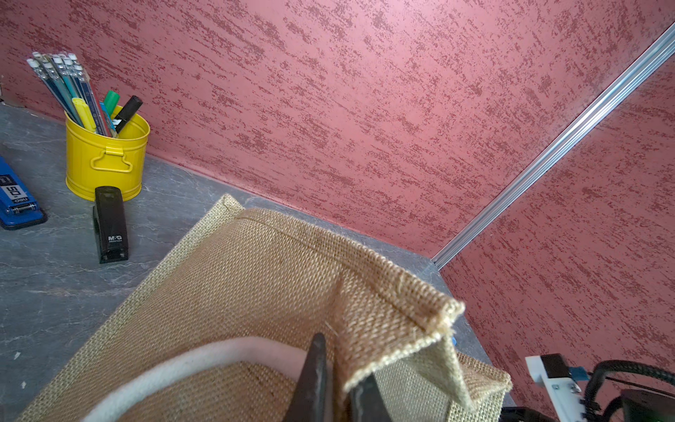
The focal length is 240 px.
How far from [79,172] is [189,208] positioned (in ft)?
0.508

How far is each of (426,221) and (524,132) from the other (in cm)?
35.0

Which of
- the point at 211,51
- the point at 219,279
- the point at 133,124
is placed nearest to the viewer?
the point at 219,279

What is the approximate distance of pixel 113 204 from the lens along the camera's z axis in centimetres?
33.7

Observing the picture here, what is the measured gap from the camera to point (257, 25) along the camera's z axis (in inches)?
16.72

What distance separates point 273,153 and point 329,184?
166mm

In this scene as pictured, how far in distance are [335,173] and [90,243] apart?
1.552ft

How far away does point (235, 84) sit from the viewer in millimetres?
475

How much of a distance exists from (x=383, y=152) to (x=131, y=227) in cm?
53.5

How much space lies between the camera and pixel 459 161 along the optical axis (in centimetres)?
67.6

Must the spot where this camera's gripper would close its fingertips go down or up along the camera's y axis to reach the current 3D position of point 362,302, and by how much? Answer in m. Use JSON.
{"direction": "up", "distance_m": 0.017}

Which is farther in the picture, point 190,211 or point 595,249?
point 595,249

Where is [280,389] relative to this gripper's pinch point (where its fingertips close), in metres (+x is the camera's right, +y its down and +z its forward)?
(-0.021, 0.018, 0.003)

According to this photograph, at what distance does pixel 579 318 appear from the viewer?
1.865 feet

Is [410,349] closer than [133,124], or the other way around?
[410,349]

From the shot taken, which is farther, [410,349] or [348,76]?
[348,76]

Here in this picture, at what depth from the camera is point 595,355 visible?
530mm

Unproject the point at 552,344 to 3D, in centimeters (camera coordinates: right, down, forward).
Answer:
(54.6, 31.5, 59.5)

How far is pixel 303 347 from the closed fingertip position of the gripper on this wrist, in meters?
0.016

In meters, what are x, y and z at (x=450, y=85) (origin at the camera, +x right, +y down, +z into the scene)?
(0.263, -0.266, 0.541)

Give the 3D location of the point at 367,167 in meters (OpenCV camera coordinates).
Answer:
(0.086, -0.105, 0.635)

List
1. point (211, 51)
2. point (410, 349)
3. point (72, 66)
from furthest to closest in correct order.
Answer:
point (211, 51), point (72, 66), point (410, 349)

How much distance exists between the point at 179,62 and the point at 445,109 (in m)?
0.574

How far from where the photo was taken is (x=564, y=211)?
2.145ft

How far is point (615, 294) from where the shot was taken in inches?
20.93

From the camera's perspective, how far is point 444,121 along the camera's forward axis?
59.3 cm

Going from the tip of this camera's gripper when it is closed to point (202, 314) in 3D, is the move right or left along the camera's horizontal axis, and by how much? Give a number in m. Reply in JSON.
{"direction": "left", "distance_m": 0.072}
